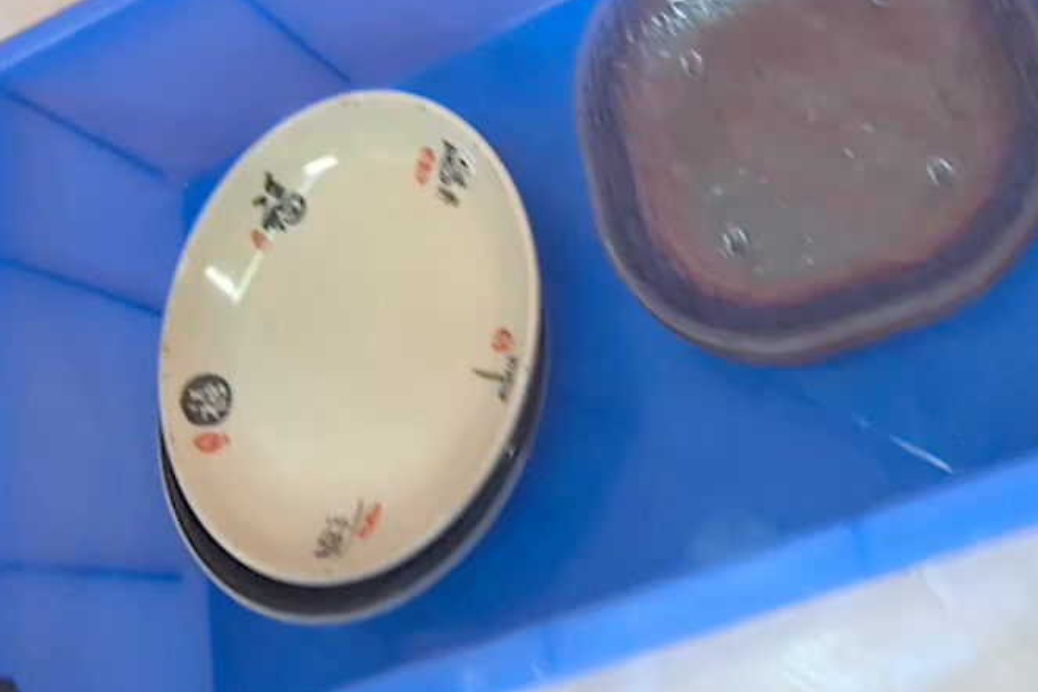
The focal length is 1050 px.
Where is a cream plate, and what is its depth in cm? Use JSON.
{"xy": [349, 349], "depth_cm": 37.7}
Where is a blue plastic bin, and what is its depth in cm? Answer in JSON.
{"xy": [636, 631], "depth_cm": 23.3}
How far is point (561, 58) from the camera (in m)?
0.401
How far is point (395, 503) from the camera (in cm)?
34.0
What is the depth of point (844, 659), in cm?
30.6
